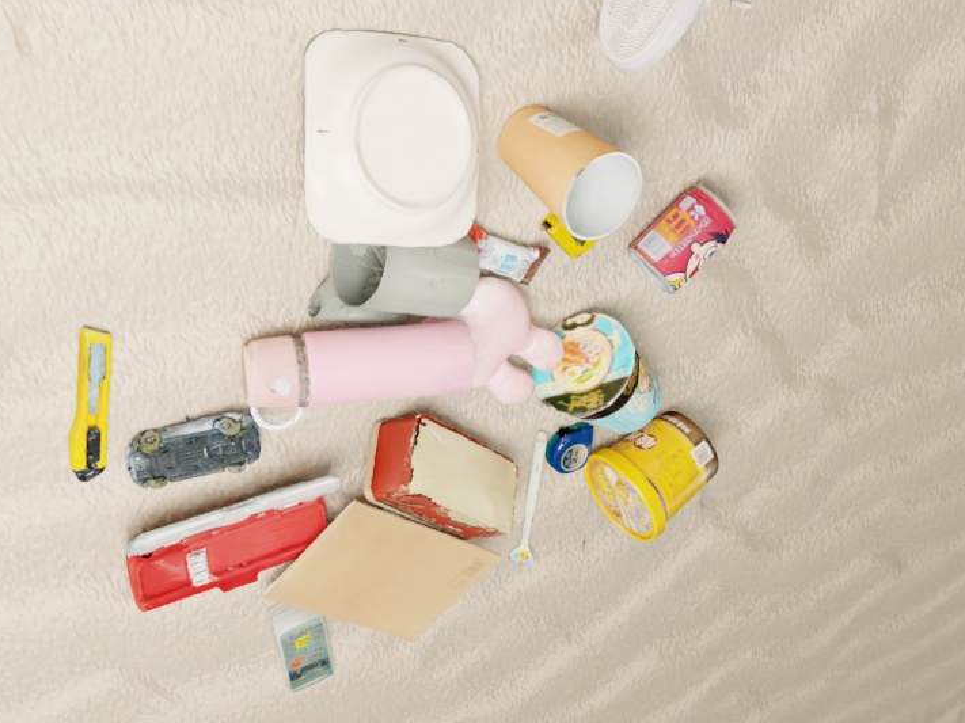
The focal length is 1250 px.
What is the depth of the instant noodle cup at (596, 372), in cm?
128.5
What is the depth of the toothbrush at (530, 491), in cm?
140.4
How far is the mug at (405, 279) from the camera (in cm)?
107.9
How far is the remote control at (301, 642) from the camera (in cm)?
135.0
